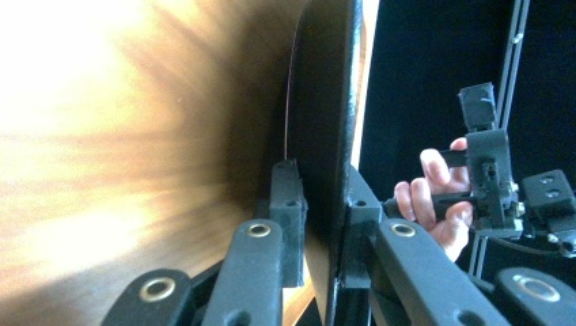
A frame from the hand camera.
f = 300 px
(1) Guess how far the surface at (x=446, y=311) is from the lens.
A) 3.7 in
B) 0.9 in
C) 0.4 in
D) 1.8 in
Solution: D
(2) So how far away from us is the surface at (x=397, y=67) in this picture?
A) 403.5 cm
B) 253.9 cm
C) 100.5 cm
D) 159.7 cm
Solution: C
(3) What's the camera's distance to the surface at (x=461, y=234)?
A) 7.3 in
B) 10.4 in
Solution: B
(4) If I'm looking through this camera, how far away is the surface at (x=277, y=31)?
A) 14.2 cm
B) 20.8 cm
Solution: A
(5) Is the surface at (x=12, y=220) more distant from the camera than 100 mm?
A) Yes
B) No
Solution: B
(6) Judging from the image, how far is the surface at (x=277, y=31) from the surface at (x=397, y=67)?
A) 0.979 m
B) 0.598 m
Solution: A
